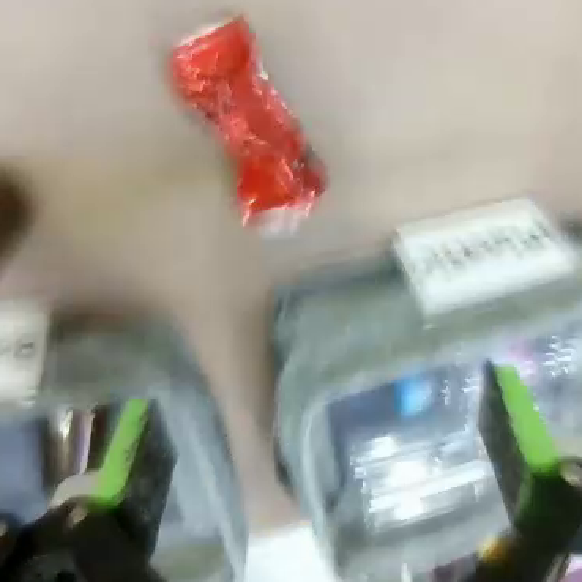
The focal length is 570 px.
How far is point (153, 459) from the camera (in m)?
0.12
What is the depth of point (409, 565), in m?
0.40
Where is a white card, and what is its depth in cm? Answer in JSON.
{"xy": [486, 251], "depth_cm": 37.5}
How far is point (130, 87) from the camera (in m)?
0.34
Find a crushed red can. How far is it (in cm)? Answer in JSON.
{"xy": [221, 78], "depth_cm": 30.5}
